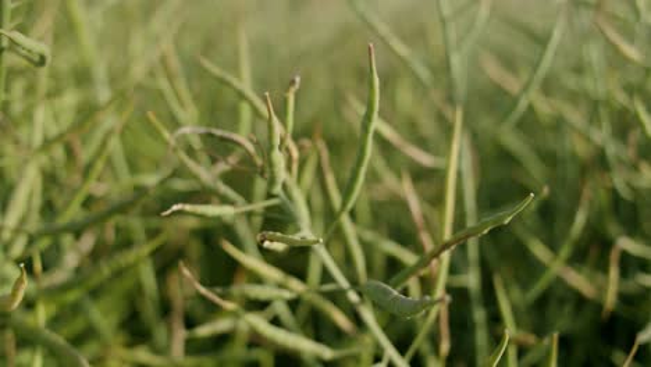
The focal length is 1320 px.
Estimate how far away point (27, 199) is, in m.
0.65
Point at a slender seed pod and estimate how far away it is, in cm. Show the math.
Position in the image: (363, 145)
Edges: (327, 235), (372, 43)
Span in pixels = √((372 − 327)² + (235 − 43)²) = 197 px
Real span ≈ 7.4 cm
Depth = focal length × real span / span in pixels = 1320 × 7.4 / 197 = 49.6 cm
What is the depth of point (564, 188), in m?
0.77
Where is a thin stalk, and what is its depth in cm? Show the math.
Position in the image: (444, 231)
Edges: (408, 359), (461, 109)
Span in pixels = √((461 − 408)² + (359 − 109)²) = 256 px
Real span ≈ 11.2 cm
Depth = focal length × real span / span in pixels = 1320 × 11.2 / 256 = 57.7 cm
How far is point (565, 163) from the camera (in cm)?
76.6
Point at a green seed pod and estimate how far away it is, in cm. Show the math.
Position in the image: (274, 152)
Edges: (267, 93), (277, 193)
Span in pixels = √((277 − 267)² + (193 − 93)²) = 100 px
Real span ≈ 3.7 cm
Depth = focal length × real span / span in pixels = 1320 × 3.7 / 100 = 48.8 cm
